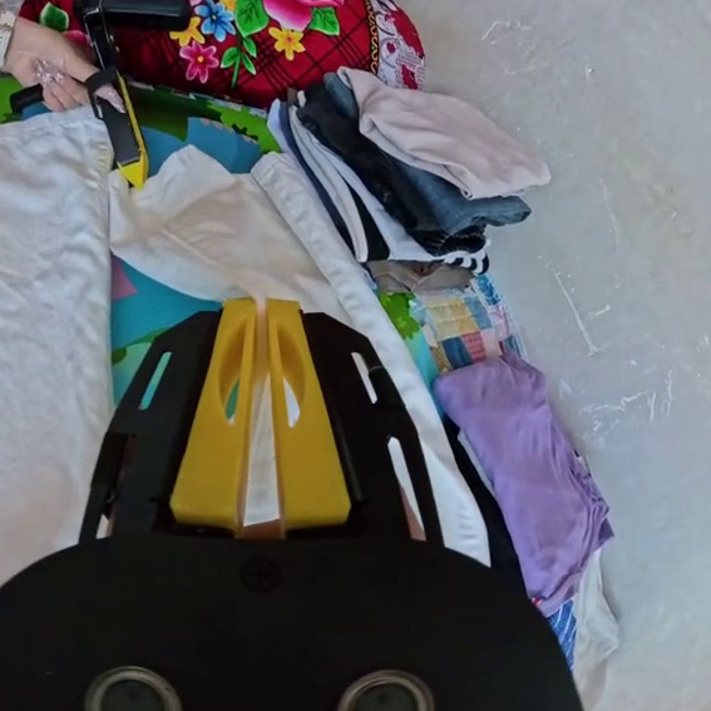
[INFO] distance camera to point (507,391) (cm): 54
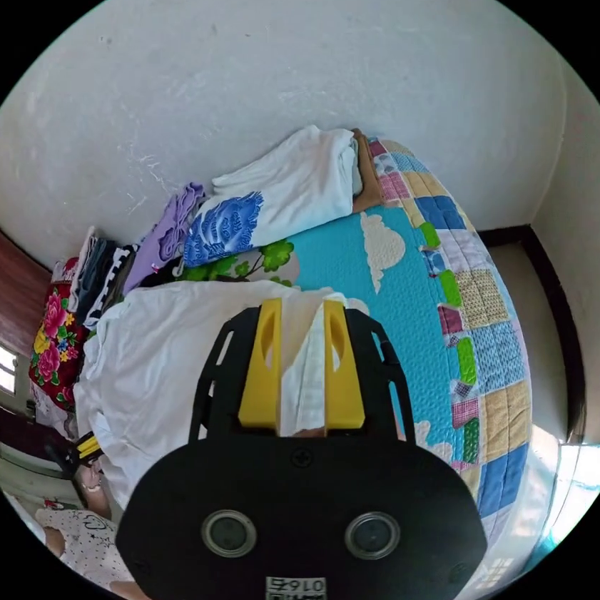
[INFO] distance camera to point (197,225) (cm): 40
